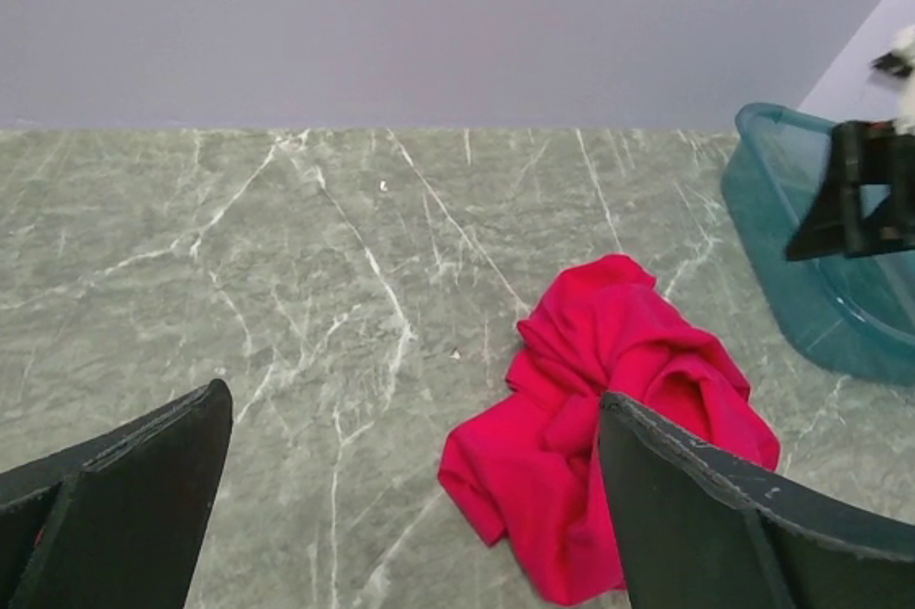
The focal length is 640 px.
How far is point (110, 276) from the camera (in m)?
0.472
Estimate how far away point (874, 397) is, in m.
0.606
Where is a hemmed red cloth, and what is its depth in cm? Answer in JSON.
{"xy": [522, 474], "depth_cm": 40.8}
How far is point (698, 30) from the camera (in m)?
0.713
